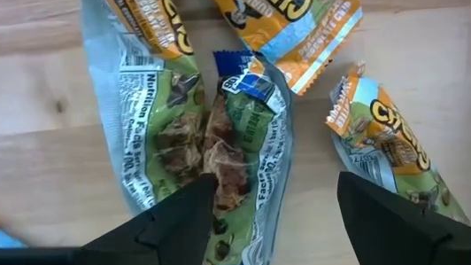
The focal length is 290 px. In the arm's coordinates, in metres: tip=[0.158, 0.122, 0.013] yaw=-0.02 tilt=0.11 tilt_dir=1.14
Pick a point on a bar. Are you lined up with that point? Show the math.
Bar: pixel (247, 171)
Going straight down, the gripper lands at: (281, 182)
Error right in the image ≈ -0.013 m
Error up in the image ≈ 0.006 m
Image right, in the arm's axes = (cos(yaw), sin(yaw)) = (cos(-0.02), sin(-0.02)) = (1.000, -0.020)
Image up, in the arm's axes = (-sin(yaw), cos(yaw)) = (0.020, 1.000)
Move = error right × image right + error up × image up = -0.013 × (1.000, -0.020) + 0.006 × (0.020, 1.000) = (-0.013, 0.006) m
Goal = tip + move = (0.158, 0.122) + (-0.013, 0.006) = (0.145, 0.128) m
Distance to move = √((-0.013)² + 0.006²) = 0.014 m
Lined up (within 0.02 m)? 0.014 < 0.02, so yes
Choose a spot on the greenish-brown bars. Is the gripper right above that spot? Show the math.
Greenish-brown bars: pixel (238, 149)
Going straight down, the gripper lands at: (281, 182)
Error right in the image ≈ -0.016 m
Error up in the image ≈ 0.015 m
Image right, in the arm's axes = (cos(yaw), sin(yaw)) = (cos(-0.02), sin(-0.02)) = (1.000, -0.020)
Image up, in the arm's axes = (-sin(yaw), cos(yaw)) = (0.020, 1.000)
Move = error right × image right + error up × image up = -0.016 × (1.000, -0.020) + 0.015 × (0.020, 1.000) = (-0.016, 0.015) m
Goal = tip + move = (0.158, 0.122) + (-0.016, 0.015) = (0.142, 0.137) m
Distance to move = √((-0.016)² + 0.015²) = 0.022 m
Lined up (within 0.02 m)? 0.022 ≥ 0.02, so no
